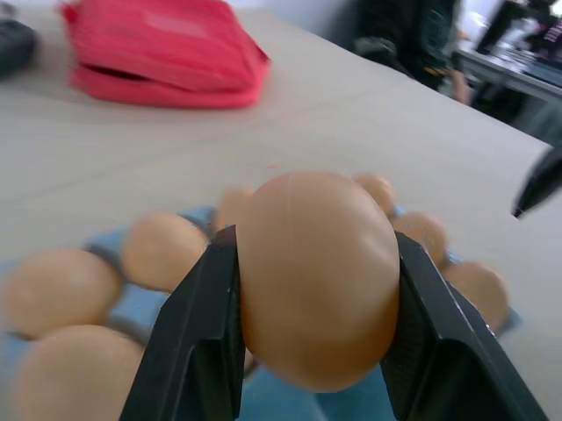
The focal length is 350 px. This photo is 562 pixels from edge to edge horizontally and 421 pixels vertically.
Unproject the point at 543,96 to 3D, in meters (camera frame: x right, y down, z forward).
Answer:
(0.761, -0.335, 0.991)

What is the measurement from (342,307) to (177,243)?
0.403 feet

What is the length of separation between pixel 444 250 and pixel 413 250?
0.551 ft

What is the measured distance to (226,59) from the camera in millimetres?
401

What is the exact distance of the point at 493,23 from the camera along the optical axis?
3.333ft

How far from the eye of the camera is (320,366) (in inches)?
2.66

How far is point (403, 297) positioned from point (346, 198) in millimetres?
23

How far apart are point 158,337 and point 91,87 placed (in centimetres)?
35.6

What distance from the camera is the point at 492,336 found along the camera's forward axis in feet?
0.203

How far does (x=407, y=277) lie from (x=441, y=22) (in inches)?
43.84

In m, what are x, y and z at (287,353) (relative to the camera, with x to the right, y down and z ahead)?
(0.001, 0.028, 0.068)

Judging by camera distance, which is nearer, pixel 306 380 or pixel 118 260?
pixel 306 380

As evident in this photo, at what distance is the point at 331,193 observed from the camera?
7.5 centimetres

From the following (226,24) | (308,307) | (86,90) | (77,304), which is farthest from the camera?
(226,24)

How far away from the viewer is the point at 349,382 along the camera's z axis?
71mm

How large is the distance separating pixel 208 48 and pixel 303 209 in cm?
39.5

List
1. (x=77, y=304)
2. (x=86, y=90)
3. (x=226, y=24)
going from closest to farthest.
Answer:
(x=77, y=304) < (x=86, y=90) < (x=226, y=24)

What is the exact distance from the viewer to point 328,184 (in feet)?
0.252

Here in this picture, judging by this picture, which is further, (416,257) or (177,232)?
(177,232)

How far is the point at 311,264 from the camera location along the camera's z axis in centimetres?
6.7

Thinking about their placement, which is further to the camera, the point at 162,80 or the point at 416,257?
the point at 162,80

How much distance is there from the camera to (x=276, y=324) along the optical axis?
0.223 ft

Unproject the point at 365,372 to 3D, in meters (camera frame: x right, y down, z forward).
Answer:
(0.017, 0.033, 0.071)
